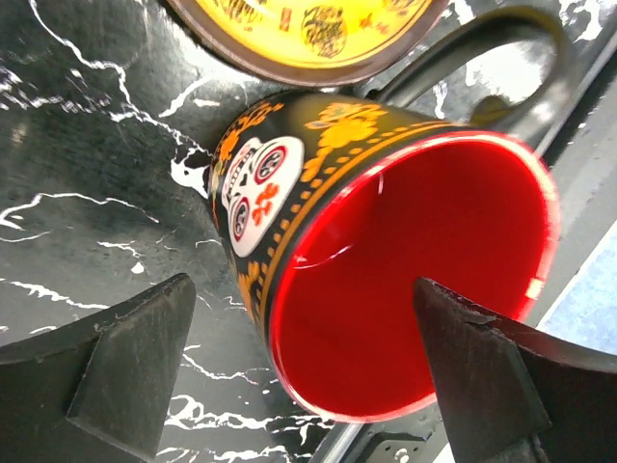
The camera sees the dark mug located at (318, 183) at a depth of 10 cm.
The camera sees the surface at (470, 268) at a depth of 16 cm.
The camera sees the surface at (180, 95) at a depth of 17 cm.
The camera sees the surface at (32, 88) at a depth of 15 cm.
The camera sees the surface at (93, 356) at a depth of 8 cm.
